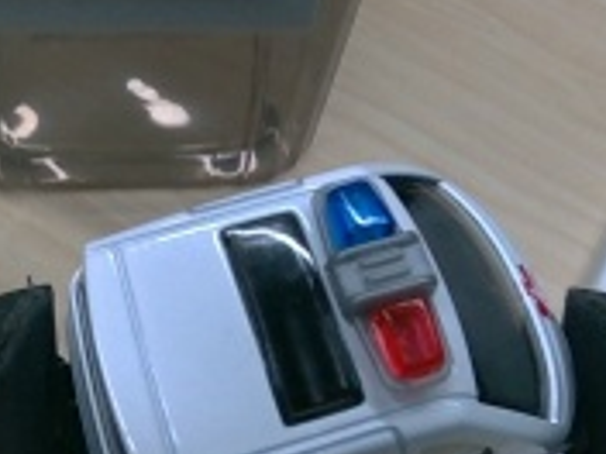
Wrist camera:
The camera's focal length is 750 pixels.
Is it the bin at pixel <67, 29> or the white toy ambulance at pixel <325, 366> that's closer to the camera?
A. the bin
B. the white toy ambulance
B.
